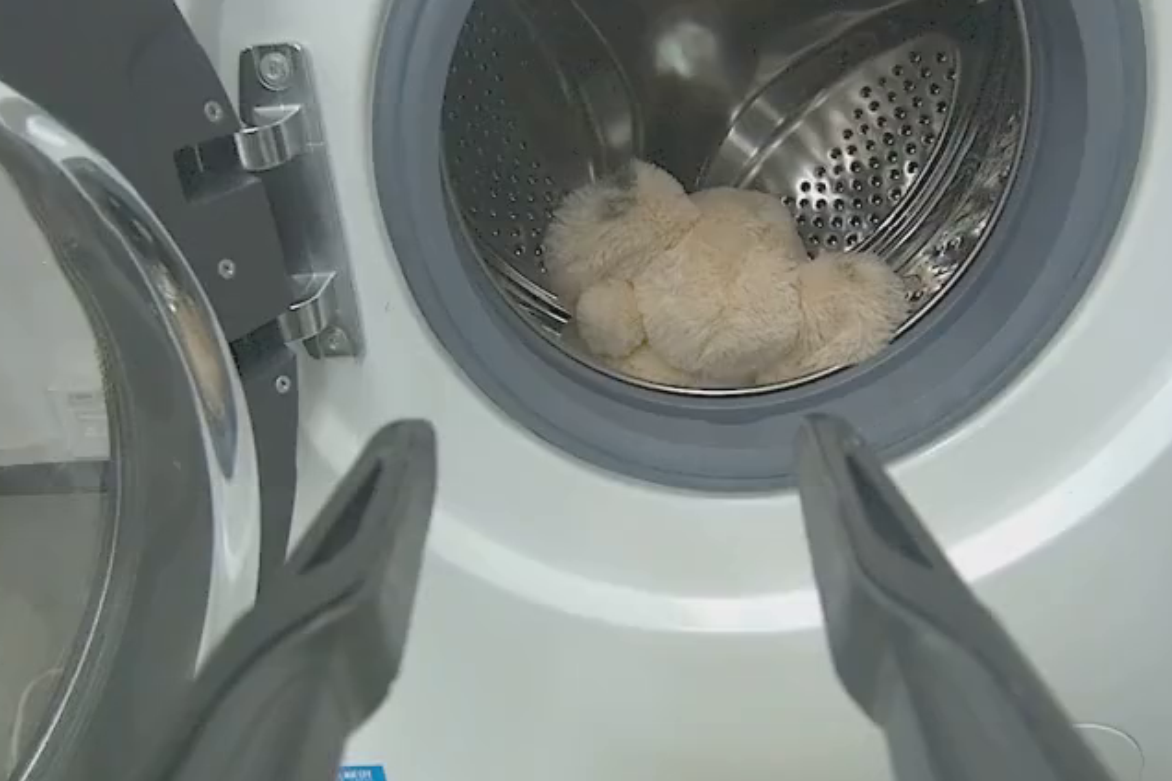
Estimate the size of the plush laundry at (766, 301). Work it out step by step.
True span ≈ 21.1 cm
Opposite edges: (544, 246), (895, 334)
Apparent span = √((895 - 544)² + (334 - 246)²) = 362 px
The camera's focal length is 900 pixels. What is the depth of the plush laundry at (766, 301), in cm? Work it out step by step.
Depth = focal length · true span / apparent span = 900 · 21.1 / 362 = 52.5 cm
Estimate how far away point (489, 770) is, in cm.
54.7
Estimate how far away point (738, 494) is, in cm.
48.2
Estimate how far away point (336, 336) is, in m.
0.429
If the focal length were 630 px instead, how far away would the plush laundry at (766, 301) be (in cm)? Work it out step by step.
Depth = focal length · true span / apparent span = 630 · 21.1 / 362 = 36.7 cm
